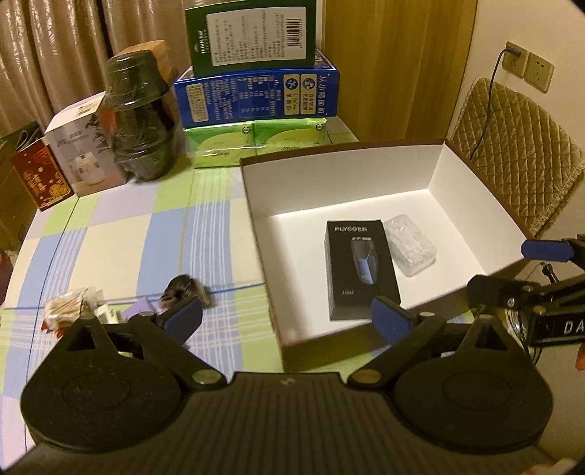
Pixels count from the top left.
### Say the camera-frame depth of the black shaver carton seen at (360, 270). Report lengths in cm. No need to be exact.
The depth is 31 centimetres.

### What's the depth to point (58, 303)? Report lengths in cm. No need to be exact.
27 centimetres, roughly.

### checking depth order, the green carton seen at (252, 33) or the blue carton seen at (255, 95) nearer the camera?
It looks like the green carton is nearer.

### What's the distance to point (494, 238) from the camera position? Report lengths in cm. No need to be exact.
I'd estimate 32 centimetres.

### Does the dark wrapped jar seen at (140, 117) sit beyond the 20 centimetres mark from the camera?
Yes.

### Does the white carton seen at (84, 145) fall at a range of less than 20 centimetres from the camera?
No.

